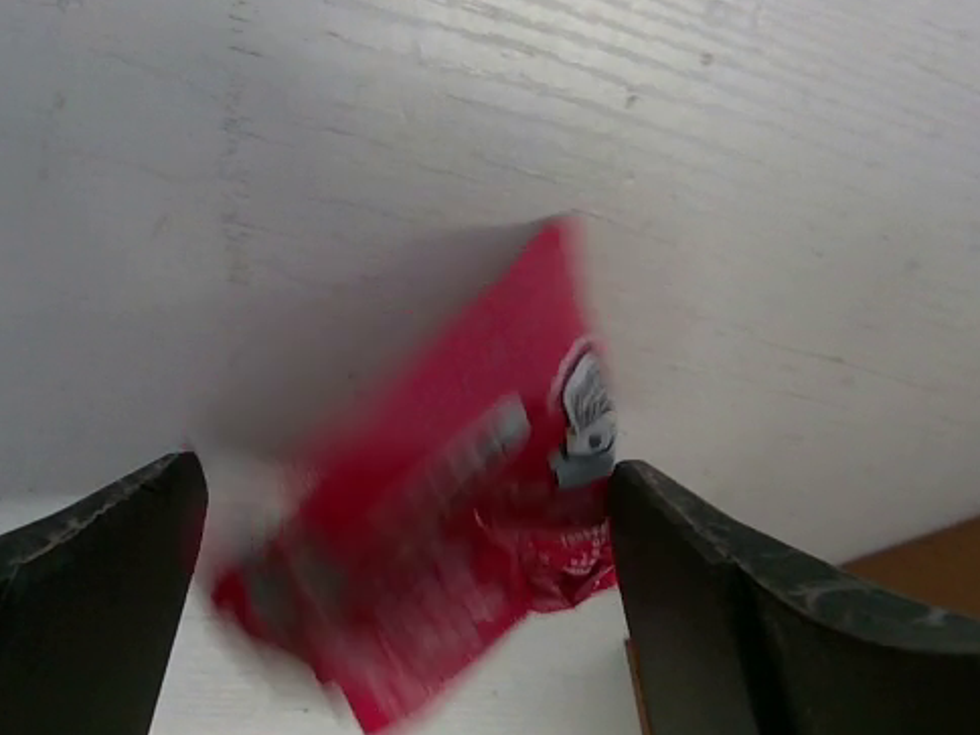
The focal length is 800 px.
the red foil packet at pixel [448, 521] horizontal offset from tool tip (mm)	right: 8
